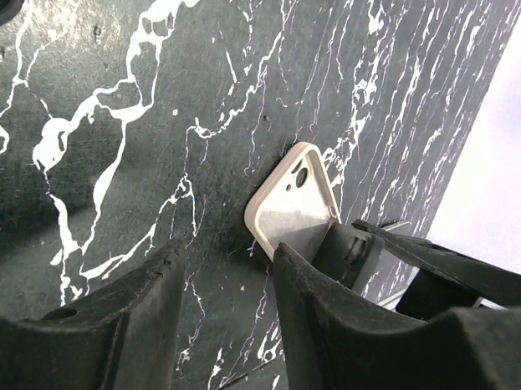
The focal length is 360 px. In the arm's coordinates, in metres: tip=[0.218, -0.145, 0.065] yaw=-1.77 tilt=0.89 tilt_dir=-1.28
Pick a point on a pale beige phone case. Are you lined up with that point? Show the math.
Pale beige phone case: at (290, 212)
Spot straight below the gripper: (152, 205)
Offset right in the image ≈ 0.118 m
Offset up in the image ≈ -0.052 m
Image right, in the arm's axes = (cos(yaw), sin(yaw)) = (cos(-1.77), sin(-1.77)) = (-0.198, -0.980)
Image up, in the arm's axes = (-sin(yaw), cos(yaw)) = (0.980, -0.198)
Move = offset right * image right + offset up * image up = 0.118 * (-0.198, -0.980) + (-0.052) * (0.980, -0.198) = (-0.074, -0.105) m
Goal = tip + move = (0.218, -0.145) + (-0.074, -0.105) = (0.144, -0.250) m
Distance to move = sqrt((-0.074)^2 + (-0.105)^2) = 0.128 m
Lined up (within 0.02 m)? 0.128 >= 0.02, so no
